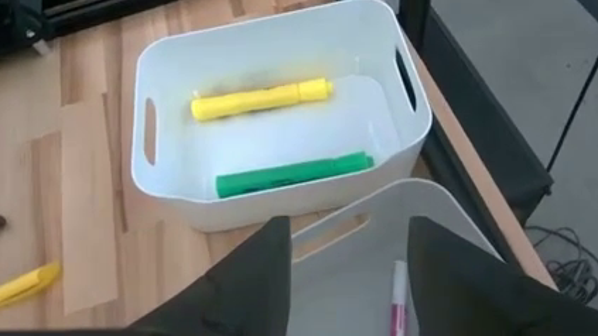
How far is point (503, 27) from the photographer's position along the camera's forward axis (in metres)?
1.493

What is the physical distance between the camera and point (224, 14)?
0.474 m

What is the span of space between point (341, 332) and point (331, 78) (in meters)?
0.214

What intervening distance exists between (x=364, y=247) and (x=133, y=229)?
0.603 ft

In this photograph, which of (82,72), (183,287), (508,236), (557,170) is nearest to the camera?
(508,236)

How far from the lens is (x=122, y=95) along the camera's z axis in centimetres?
43.8

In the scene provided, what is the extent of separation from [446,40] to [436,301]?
2.836 feet

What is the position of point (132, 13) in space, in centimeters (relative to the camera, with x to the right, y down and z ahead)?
(-18.0, -16.8, 49.5)

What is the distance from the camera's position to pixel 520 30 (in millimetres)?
1475

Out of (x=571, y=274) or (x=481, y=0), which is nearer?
(x=571, y=274)

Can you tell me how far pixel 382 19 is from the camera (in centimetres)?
34.1

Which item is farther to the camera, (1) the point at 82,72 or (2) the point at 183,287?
(1) the point at 82,72

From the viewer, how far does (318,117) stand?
0.388 m

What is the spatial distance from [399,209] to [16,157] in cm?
34.9

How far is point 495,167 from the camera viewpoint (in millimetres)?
695

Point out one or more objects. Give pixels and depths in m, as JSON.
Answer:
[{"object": "white bin", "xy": [272, 113], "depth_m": 0.396}]

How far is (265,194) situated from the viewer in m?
0.299

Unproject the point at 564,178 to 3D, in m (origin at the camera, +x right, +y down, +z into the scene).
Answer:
(0.713, 0.028, 1.205)
